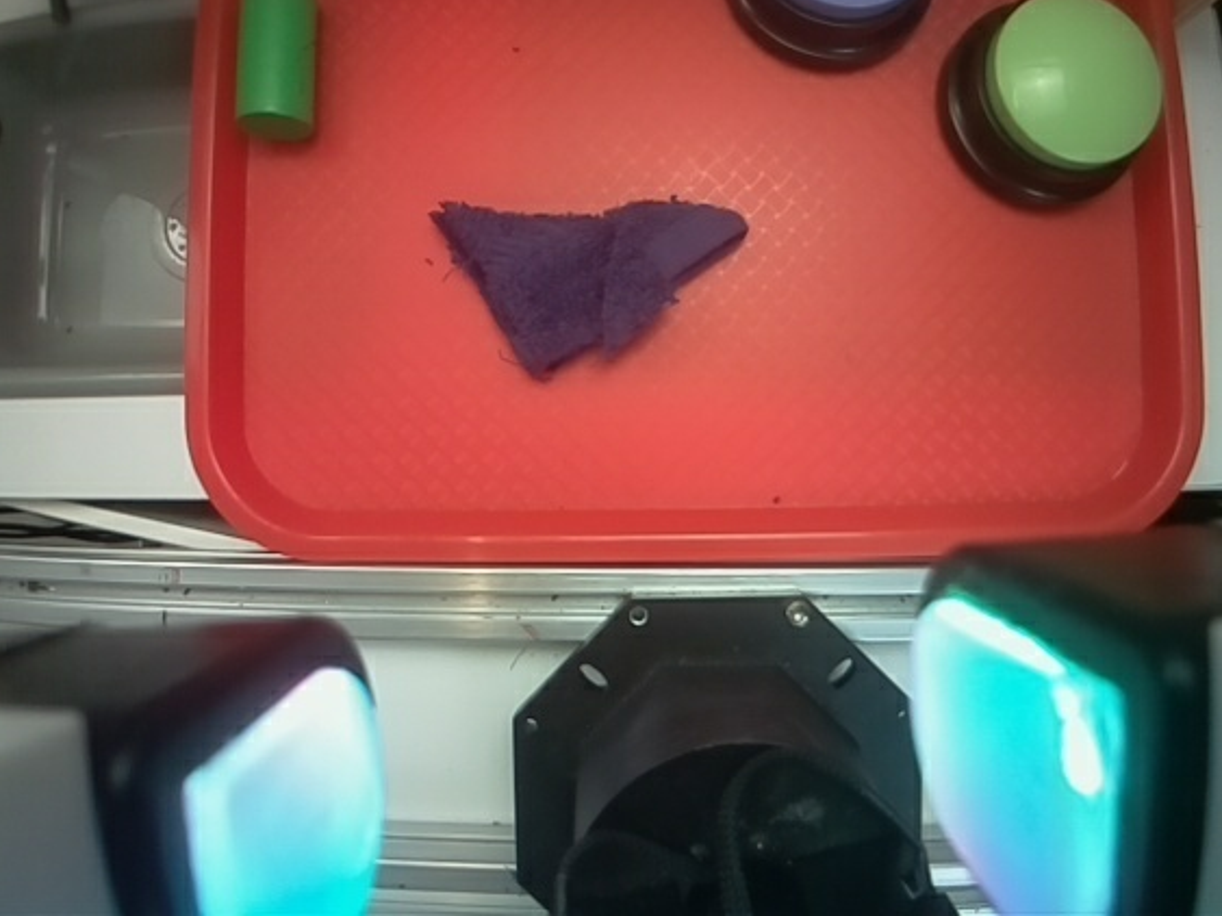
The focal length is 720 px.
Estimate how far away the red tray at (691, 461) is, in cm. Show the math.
Actual size ≈ 44.1 cm
Opposite edges: (192, 219), (1192, 219)
Size in the image = 1192 - 192 = 1000 px
Depth = focal length · actual size / size in the image = 720 · 44.1 / 1000 = 31.8 cm
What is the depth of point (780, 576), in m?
0.300
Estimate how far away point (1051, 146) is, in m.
0.284
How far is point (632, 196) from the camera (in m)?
0.312
